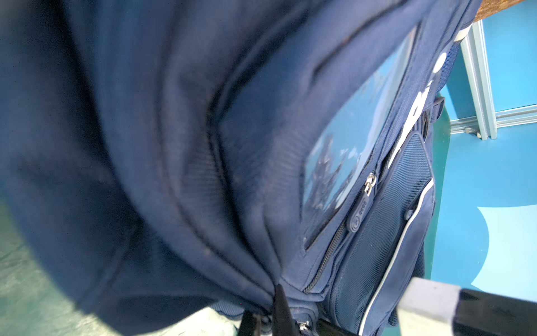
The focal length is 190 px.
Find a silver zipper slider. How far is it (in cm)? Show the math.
Position in the image: (358, 214)
Edges: (350, 231), (375, 175)
Apparent size = √((375 − 350)² + (231 − 175)²) = 61 px
Real size ≈ 5.0 cm
Distance = focal length × real size / apparent size = 190 × 5.0 / 61 = 15.6 cm
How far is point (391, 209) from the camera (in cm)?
19.5
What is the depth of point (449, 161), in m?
0.54
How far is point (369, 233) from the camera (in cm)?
17.9
